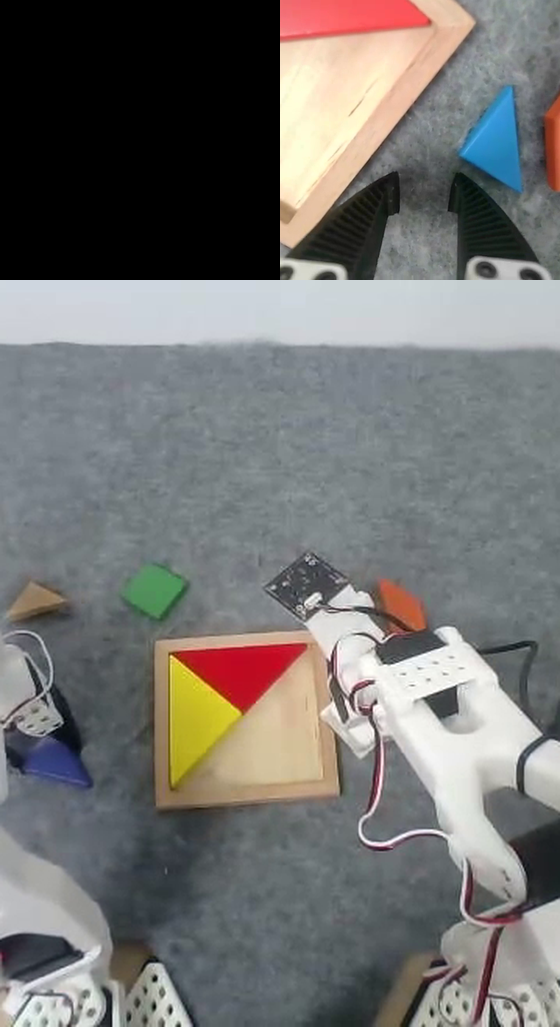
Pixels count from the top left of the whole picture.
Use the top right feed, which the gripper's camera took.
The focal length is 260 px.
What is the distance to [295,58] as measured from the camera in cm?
10.1

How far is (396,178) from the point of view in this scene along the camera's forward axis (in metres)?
0.114

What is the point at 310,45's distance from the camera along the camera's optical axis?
0.327ft

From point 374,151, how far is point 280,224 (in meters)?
0.052

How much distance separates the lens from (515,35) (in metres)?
0.106

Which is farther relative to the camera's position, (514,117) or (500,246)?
(514,117)

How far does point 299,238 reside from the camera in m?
0.114

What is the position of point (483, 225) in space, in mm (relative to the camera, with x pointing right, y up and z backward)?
(22, -29, -91)

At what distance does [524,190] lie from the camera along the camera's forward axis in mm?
125

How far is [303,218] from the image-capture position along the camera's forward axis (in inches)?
4.41

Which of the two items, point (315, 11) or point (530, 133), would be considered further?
point (530, 133)

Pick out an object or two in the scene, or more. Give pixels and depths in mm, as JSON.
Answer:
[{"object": "light blue triangle", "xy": [496, 141], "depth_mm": 108}]

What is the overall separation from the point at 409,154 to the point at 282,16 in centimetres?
7.0

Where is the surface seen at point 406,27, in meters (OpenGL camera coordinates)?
(-0.005, 0.041, -0.097)

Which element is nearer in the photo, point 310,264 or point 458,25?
point 310,264

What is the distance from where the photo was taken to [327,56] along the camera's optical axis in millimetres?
101

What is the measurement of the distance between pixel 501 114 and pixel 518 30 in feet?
0.111
